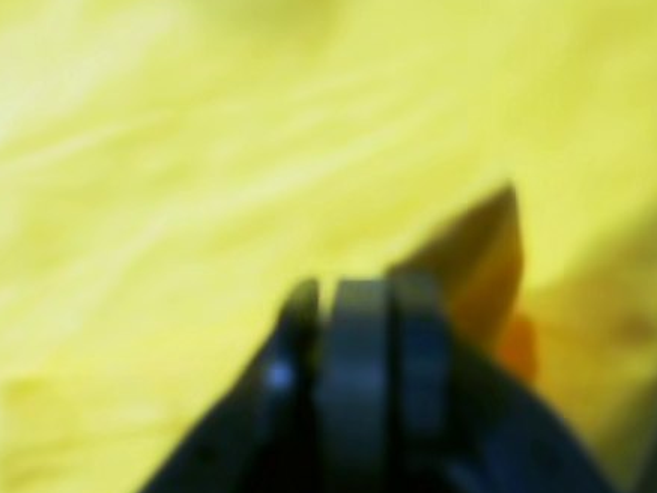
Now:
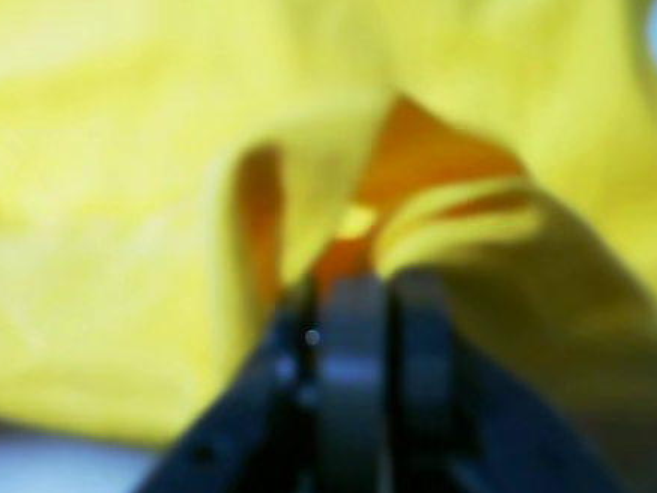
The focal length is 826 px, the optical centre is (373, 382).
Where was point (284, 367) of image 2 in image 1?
on the gripper
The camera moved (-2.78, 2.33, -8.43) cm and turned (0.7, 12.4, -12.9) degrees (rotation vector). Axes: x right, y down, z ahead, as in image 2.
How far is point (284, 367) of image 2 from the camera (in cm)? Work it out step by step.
Match in image 1: it moves with the camera, so can't triangulate
Estimated depth ≈ 9.7 cm
